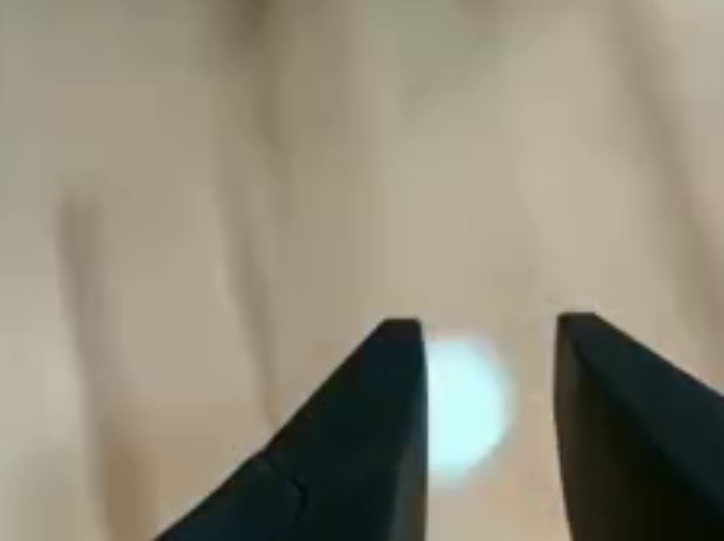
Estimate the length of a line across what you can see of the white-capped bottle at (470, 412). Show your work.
Actual size ≈ 3.4 cm
Opposite edges: (468, 335), (472, 470)
Apparent size = √((472 - 468)² + (470 - 335)²) = 135 px
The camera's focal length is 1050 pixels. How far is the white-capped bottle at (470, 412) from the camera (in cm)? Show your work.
Depth = focal length × actual size / apparent size = 1050 × 3.4 / 135 = 26.4 cm
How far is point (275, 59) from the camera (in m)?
0.278
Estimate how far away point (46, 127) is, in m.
0.263
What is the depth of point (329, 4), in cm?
28.4
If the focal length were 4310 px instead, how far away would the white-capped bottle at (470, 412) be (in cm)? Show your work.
Depth = focal length × actual size / apparent size = 4310 × 3.4 / 135 = 108.5 cm
